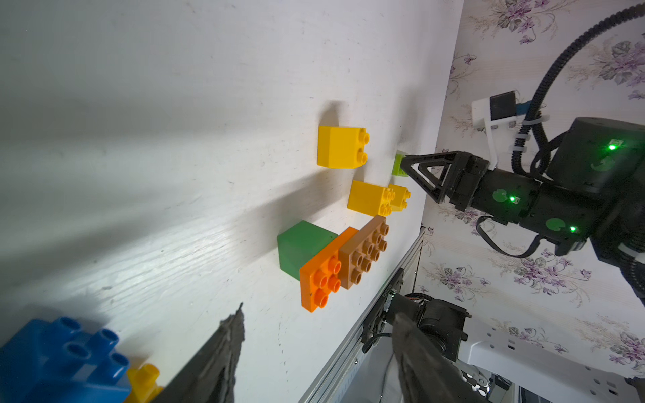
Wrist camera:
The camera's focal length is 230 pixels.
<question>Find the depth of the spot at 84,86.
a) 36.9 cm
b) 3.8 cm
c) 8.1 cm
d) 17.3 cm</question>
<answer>c</answer>
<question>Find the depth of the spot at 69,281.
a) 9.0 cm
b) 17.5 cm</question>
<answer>a</answer>
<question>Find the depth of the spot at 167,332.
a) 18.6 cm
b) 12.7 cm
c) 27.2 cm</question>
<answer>b</answer>
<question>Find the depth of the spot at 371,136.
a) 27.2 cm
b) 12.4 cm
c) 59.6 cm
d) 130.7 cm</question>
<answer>a</answer>
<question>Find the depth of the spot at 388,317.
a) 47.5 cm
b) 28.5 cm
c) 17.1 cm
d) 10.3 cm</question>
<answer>a</answer>
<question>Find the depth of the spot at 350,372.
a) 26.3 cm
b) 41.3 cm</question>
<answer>b</answer>
